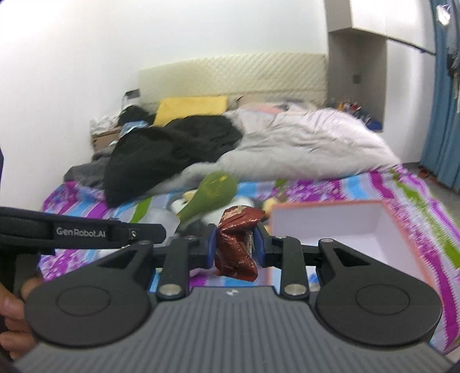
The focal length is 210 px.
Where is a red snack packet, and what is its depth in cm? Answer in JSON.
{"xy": [236, 247], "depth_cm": 13.0}
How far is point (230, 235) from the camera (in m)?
0.135
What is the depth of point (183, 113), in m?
1.755
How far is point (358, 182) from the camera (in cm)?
71.9
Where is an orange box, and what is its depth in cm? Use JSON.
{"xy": [402, 227], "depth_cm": 35.8}
